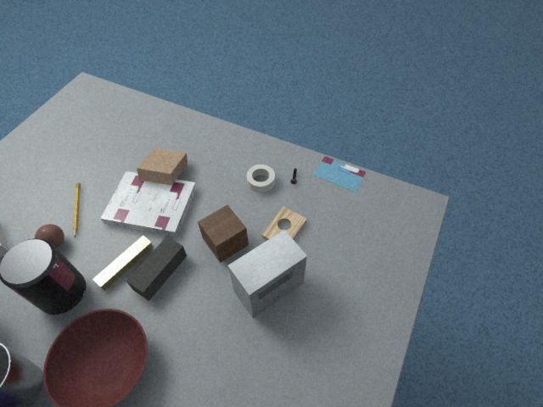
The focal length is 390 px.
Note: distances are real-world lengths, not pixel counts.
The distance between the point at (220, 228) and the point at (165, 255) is 9 centimeters.
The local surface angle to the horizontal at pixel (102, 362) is 0 deg.
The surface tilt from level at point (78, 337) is 50 deg.
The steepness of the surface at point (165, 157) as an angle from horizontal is 18 deg.
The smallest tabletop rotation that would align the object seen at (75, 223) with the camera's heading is 12 deg.
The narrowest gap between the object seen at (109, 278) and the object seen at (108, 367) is 5 centimeters.
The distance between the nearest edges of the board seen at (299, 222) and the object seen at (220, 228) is 3 centimeters.
